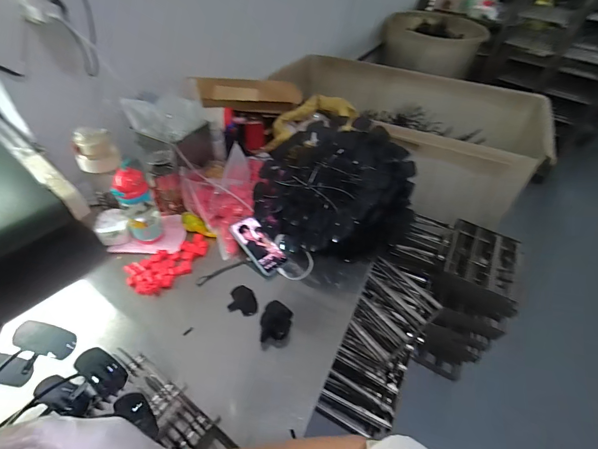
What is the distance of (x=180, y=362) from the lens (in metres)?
1.484

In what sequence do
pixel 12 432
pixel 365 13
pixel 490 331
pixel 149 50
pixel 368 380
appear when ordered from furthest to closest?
pixel 365 13
pixel 149 50
pixel 490 331
pixel 368 380
pixel 12 432

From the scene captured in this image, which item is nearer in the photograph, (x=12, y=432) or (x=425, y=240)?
(x=12, y=432)

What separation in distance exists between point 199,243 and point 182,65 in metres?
1.128

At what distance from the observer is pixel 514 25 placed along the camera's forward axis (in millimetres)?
2132

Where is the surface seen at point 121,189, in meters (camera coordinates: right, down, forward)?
(-0.395, -0.079, 0.712)

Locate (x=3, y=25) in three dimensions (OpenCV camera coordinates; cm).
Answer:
(-64.8, -43.6, 70.0)

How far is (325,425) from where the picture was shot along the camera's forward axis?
1305 mm

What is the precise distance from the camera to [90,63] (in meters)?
0.869

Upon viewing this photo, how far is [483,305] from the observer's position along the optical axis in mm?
1186

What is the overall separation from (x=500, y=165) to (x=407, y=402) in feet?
3.190

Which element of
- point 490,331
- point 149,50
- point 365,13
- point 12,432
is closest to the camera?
point 12,432

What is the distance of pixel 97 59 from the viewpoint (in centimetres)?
88.2

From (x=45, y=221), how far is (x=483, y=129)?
1725 mm

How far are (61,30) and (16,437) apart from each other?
0.934m

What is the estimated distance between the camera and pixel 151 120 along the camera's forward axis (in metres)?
0.843

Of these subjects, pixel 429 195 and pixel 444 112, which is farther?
pixel 444 112

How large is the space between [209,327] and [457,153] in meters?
1.286

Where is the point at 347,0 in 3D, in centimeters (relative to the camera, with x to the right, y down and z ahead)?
(30.3, -138.4, 197.8)

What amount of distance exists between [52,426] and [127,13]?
1.492 meters

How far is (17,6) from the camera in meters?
0.702

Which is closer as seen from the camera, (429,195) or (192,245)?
(192,245)

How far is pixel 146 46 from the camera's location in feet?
4.521
